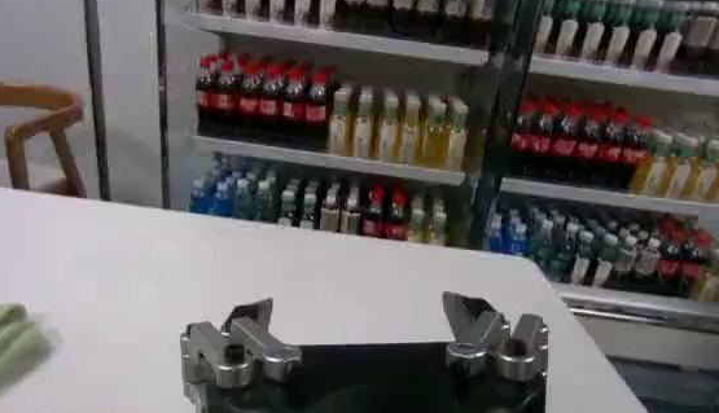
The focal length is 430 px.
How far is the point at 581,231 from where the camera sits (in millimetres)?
1411

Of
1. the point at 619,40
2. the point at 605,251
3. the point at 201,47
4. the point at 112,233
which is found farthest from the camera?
the point at 201,47

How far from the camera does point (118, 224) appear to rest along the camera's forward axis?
583 mm

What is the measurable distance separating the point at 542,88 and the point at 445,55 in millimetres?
487

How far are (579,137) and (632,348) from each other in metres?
0.716

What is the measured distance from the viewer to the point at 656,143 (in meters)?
1.299

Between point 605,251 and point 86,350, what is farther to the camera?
point 605,251

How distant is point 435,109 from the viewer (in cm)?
129.8

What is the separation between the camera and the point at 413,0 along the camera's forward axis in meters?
1.232

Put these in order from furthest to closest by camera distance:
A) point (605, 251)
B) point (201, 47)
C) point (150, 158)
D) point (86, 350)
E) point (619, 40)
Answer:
point (150, 158)
point (201, 47)
point (605, 251)
point (619, 40)
point (86, 350)

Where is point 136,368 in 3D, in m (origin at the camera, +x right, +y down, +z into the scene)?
(-0.187, 0.135, 0.349)

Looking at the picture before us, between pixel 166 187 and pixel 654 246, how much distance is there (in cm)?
156.6

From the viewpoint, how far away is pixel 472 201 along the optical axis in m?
1.277

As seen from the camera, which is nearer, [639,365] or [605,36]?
[605,36]

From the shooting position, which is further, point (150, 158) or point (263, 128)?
point (150, 158)

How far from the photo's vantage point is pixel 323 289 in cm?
50.4

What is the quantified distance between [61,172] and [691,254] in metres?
2.202

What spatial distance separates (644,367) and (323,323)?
1451 mm

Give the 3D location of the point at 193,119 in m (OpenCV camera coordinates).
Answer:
(-0.528, -0.275, 1.354)

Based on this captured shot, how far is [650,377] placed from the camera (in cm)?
143.4

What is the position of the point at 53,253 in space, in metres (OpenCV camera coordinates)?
(-0.363, 0.055, 0.495)

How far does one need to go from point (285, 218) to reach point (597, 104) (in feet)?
3.772

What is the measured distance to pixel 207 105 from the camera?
1.321 metres
